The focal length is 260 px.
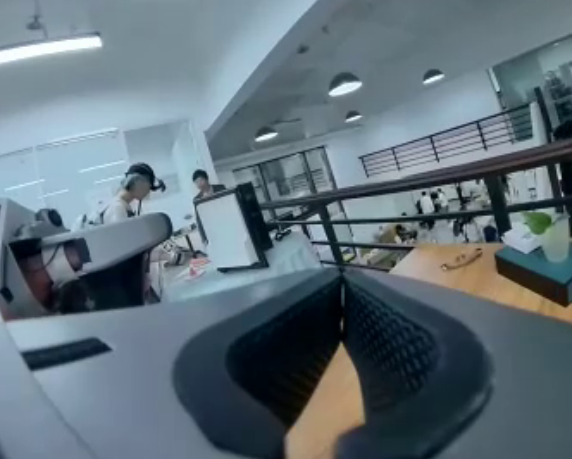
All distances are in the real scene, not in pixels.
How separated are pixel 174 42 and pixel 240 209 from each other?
3.482m

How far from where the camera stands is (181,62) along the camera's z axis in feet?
10.867

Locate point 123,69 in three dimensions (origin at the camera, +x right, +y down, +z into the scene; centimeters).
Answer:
(-239.0, -198.1, 300.8)

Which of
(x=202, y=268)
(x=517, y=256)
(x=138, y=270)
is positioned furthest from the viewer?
(x=202, y=268)

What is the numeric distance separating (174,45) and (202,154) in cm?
172.7

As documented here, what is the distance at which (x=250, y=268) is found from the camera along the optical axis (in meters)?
1.562

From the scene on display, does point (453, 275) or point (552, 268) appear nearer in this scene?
point (552, 268)

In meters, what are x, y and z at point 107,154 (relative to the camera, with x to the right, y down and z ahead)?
(-2.319, -0.796, 3.078)

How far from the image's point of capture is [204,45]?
9.534 ft

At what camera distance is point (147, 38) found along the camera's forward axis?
9.895ft

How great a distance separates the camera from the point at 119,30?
2.704 metres

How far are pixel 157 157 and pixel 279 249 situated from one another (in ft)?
9.294

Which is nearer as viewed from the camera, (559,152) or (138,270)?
(138,270)

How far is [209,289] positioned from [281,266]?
42.9cm

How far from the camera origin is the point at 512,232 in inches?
22.42

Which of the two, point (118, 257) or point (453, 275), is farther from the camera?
point (453, 275)

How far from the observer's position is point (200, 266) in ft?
6.565

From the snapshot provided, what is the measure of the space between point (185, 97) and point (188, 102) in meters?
0.091

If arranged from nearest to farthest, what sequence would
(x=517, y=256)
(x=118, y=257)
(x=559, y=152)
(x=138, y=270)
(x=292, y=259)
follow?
(x=118, y=257) → (x=138, y=270) → (x=517, y=256) → (x=559, y=152) → (x=292, y=259)

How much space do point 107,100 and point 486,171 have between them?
4.129 m

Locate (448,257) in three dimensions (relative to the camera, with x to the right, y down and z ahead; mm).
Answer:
(560, 131, 830)

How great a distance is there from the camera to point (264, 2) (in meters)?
1.589

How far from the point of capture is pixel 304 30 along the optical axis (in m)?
1.460
